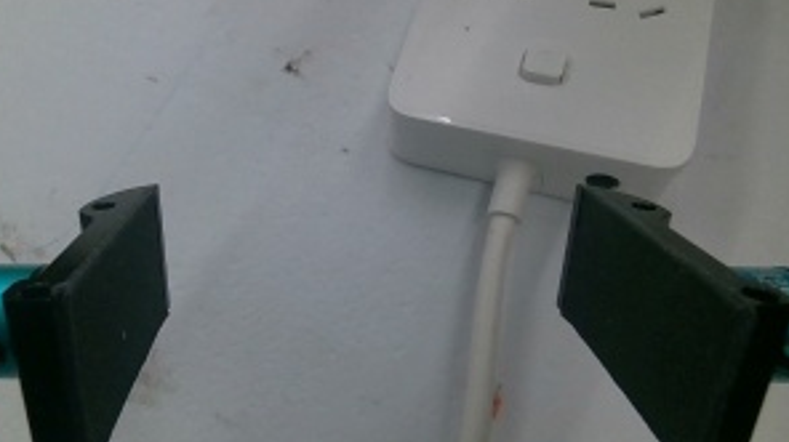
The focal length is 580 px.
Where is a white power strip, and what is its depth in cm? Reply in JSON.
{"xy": [550, 73], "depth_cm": 16.8}
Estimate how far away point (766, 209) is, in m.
0.174
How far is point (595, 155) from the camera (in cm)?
15.9
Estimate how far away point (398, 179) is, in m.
0.198
